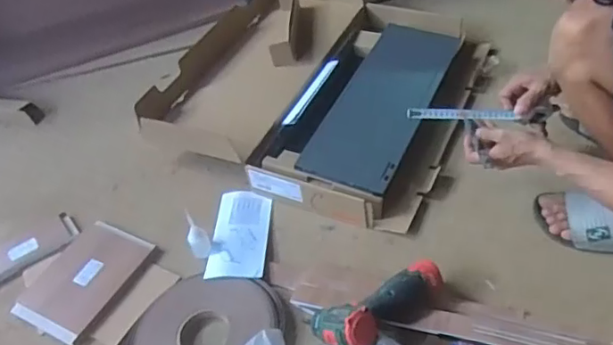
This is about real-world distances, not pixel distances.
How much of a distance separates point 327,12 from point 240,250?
694mm

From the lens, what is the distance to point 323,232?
1070mm

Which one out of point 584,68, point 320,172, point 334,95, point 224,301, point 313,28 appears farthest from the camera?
point 313,28

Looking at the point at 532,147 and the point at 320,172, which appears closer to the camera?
the point at 532,147

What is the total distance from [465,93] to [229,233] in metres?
0.594

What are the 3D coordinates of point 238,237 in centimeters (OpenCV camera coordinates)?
(-12.2, 11.8, 107.8)

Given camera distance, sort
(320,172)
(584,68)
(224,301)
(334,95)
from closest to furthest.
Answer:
(584,68), (224,301), (320,172), (334,95)

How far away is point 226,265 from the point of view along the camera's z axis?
1.033m

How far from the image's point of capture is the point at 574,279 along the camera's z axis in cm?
94.6

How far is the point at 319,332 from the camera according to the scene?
0.872m

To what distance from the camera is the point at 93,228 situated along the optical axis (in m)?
1.136

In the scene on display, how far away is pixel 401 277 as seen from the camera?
35.53 inches

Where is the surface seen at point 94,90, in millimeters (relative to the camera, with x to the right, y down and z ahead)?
(-487, -189, 1373)

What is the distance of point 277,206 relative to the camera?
1124 millimetres

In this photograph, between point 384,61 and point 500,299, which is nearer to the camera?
point 500,299

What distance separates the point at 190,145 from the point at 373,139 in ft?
1.262

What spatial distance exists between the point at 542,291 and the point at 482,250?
11.6 centimetres

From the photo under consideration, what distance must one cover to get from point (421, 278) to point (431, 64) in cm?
54.7

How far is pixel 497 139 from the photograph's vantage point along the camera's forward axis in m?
0.933

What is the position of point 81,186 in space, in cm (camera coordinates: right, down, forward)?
(-45.0, 2.8, 120.5)

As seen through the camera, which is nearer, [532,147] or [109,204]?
[532,147]

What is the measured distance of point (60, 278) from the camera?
106.9 centimetres

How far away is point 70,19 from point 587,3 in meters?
1.356
